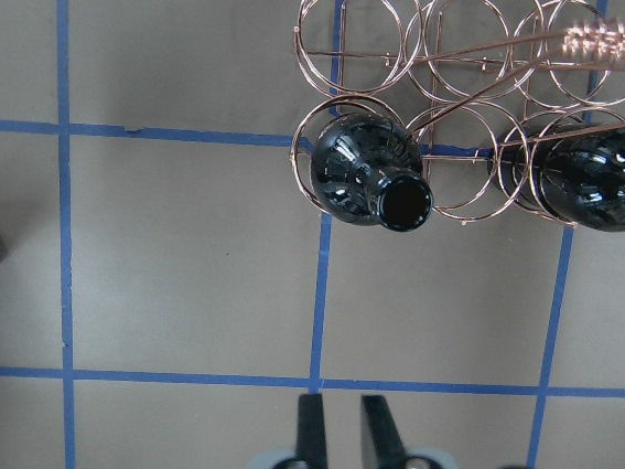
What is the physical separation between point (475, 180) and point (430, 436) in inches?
10.45

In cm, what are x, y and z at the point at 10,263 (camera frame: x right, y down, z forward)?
(-28.2, 2.7, 47.2)

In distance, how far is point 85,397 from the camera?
0.499m

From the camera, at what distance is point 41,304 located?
1.576 ft

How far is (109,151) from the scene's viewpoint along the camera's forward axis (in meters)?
0.459

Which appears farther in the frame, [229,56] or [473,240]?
[473,240]

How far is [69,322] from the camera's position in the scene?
0.485m

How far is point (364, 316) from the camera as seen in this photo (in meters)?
0.501

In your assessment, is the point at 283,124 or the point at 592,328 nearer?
the point at 283,124

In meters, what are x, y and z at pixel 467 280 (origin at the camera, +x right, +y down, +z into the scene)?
(0.151, 0.045, 0.501)

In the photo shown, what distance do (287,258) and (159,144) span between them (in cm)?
15.7

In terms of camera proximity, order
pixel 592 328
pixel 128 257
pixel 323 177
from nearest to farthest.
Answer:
pixel 323 177 < pixel 128 257 < pixel 592 328

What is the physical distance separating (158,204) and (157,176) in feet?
0.086

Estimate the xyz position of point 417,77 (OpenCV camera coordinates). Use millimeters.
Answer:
(93, -139, 458)

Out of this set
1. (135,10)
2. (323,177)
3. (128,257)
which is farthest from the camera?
(128,257)

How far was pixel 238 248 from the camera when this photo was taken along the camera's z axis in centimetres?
48.2

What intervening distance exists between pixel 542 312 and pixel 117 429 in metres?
0.440

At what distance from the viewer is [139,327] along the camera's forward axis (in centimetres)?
49.0

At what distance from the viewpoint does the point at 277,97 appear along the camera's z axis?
1.505 feet

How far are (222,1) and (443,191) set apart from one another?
0.259m

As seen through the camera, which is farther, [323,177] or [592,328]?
[592,328]

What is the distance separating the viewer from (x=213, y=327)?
1.621ft

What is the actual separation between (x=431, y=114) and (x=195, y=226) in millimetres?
238
